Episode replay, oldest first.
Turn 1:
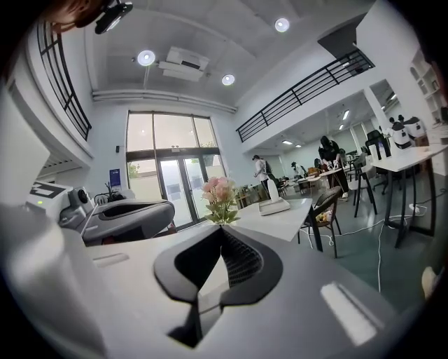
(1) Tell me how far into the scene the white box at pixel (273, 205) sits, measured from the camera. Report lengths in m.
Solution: 0.78 m
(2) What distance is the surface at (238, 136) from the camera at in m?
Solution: 4.89 m
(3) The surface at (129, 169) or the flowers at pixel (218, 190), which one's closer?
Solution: The flowers at pixel (218, 190)
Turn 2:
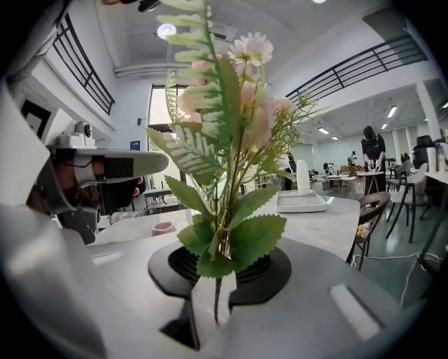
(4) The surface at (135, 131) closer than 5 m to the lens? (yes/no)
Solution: Yes
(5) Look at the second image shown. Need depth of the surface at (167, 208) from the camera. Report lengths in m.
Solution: 2.32 m
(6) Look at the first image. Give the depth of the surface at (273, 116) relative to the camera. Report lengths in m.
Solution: 3.47 m
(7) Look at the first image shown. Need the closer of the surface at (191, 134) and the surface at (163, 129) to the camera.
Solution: The surface at (163, 129)
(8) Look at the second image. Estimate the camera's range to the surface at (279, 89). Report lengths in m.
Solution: 3.23 m
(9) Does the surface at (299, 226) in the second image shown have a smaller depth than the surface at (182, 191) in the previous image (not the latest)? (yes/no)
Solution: Yes
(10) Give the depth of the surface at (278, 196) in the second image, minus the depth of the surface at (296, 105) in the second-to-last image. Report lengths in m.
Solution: -2.26 m
